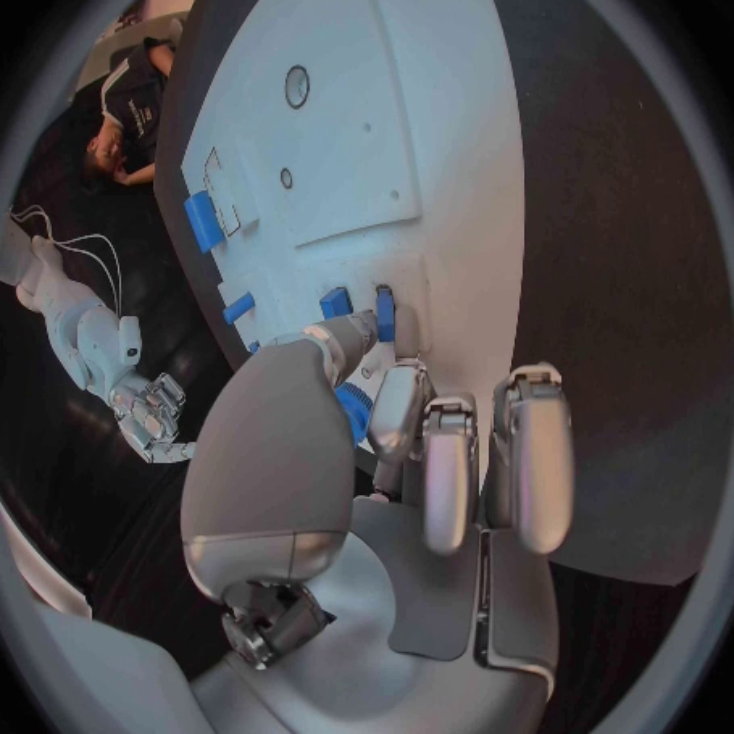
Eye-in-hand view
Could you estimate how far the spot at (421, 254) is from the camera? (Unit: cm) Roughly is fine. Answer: 12 cm
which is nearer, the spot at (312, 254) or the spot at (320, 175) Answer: the spot at (320, 175)
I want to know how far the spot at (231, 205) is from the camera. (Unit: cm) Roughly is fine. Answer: 16 cm
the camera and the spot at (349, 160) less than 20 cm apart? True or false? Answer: true
